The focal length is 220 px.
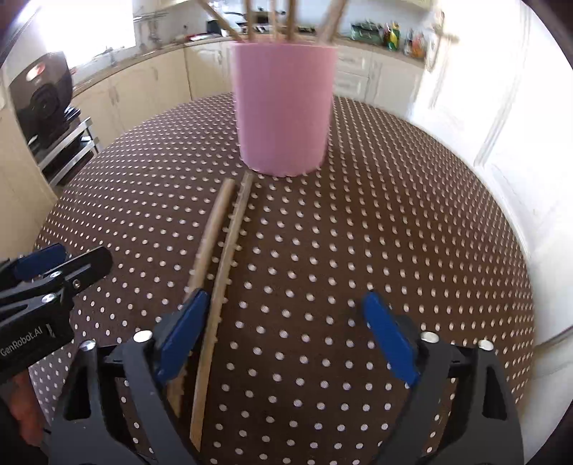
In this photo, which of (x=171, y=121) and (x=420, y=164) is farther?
(x=171, y=121)

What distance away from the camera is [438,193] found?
179mm

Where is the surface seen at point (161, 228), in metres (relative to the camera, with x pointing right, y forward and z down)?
(-0.089, 0.140, -0.005)

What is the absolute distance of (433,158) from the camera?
0.220 metres

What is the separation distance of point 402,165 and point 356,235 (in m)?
0.118

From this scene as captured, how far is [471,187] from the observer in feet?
0.633

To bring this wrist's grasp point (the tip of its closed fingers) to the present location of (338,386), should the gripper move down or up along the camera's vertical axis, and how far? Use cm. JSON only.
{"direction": "down", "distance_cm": 3.9}

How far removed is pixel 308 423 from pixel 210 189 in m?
0.169

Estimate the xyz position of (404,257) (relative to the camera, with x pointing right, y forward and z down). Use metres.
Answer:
(0.081, 0.136, 0.016)

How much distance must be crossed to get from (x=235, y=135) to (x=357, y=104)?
215 millimetres

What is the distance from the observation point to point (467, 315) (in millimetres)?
109

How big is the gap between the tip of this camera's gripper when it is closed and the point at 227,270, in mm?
39

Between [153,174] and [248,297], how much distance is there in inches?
5.93

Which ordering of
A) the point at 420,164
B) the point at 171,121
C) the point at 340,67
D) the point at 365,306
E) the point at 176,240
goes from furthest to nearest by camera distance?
1. the point at 340,67
2. the point at 171,121
3. the point at 420,164
4. the point at 176,240
5. the point at 365,306

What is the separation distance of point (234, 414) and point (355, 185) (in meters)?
0.179

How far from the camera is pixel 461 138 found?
369 millimetres

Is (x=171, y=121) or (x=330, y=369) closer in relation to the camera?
(x=330, y=369)

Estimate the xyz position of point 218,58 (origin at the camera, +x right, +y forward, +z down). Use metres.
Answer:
(-0.562, 1.346, -1.458)

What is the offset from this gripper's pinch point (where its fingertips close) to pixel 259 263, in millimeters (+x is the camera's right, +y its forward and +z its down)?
(-17, 0, -20)

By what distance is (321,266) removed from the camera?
0.130 m

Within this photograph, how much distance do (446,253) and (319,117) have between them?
138mm

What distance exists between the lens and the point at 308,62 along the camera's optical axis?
102 mm

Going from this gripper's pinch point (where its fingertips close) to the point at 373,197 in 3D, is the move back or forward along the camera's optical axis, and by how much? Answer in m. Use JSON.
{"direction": "forward", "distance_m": 0.038}

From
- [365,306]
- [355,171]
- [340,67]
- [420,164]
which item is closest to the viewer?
[365,306]

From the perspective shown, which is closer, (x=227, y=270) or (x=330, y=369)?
(x=330, y=369)

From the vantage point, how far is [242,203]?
0.506ft

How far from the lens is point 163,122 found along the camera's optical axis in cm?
24.8
